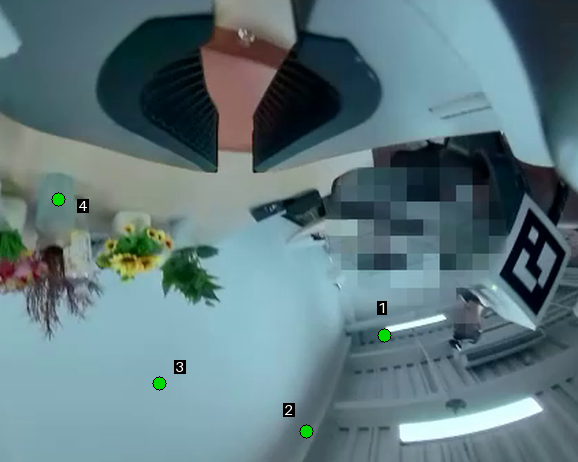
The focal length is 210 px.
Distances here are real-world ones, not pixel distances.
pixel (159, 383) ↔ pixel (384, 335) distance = 514.6 cm.
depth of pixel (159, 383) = 63.3 cm.
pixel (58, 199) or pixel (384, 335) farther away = Pixel (384, 335).
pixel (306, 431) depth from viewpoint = 159.8 cm.
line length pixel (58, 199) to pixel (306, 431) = 262.2 cm.
